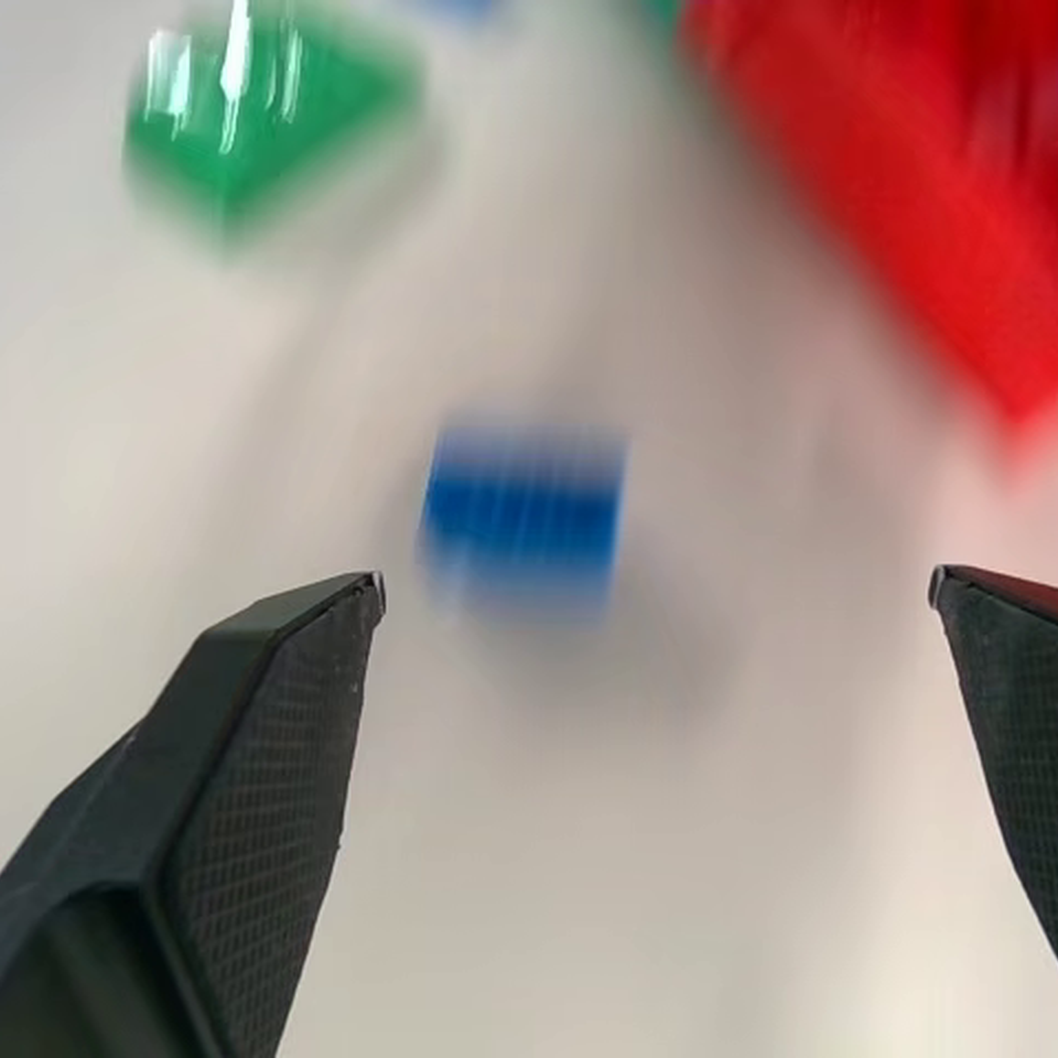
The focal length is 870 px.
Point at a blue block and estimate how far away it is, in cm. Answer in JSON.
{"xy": [523, 510], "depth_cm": 15.1}
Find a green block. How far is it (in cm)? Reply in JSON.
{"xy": [258, 111], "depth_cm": 18.9}
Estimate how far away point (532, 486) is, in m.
0.15
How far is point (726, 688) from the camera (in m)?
0.15
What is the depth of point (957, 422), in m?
0.19
